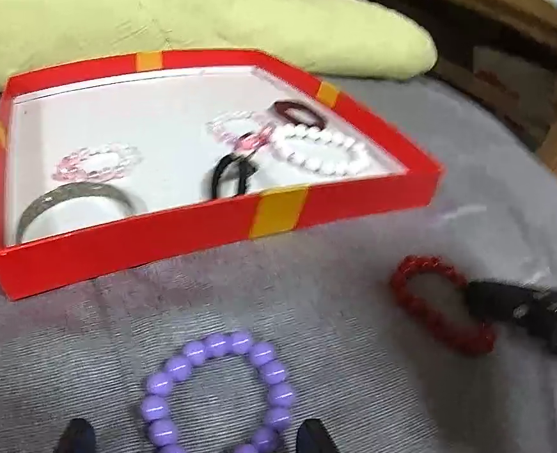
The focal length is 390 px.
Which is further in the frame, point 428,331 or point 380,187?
point 380,187

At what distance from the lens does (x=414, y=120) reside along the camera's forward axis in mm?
433

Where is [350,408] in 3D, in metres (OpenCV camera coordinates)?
(0.030, 0.067, 0.137)

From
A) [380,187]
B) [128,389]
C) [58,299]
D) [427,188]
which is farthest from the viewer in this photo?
[427,188]

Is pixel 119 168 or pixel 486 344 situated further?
pixel 119 168

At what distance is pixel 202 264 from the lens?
179 millimetres

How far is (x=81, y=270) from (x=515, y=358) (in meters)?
0.225

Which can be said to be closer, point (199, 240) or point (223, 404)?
point (223, 404)

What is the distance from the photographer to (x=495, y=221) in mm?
284

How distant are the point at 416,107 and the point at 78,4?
40.8cm

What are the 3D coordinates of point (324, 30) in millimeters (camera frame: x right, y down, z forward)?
(70, -255, 462)

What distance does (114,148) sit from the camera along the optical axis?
0.244 meters

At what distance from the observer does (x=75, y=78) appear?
0.329m

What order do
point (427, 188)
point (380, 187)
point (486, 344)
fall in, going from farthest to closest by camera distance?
point (427, 188) > point (380, 187) > point (486, 344)

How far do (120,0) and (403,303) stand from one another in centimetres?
38.9

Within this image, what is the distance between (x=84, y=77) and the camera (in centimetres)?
33.3

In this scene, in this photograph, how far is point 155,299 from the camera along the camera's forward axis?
15.8 centimetres

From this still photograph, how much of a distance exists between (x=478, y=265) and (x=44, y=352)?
0.798 ft

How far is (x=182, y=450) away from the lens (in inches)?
4.30

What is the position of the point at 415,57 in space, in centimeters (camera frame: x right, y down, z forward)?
(21.6, -26.3, 53.4)

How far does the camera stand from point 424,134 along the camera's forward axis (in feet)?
1.321

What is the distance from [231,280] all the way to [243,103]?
0.208 m

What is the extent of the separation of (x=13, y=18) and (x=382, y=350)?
0.423m
